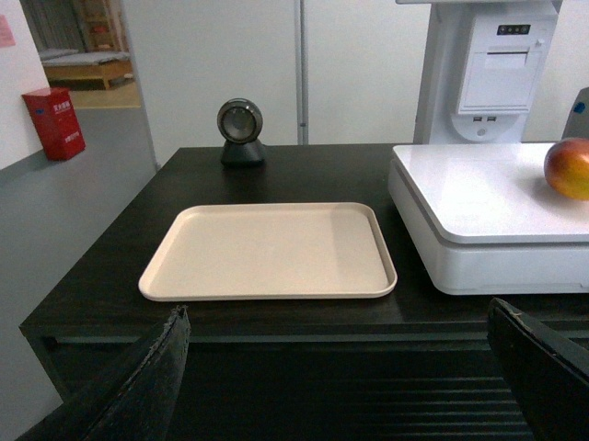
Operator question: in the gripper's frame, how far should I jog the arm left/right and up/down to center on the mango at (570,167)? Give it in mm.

right: 279 millimetres and down: 73 millimetres

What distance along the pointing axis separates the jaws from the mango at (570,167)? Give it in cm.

29.4 centimetres

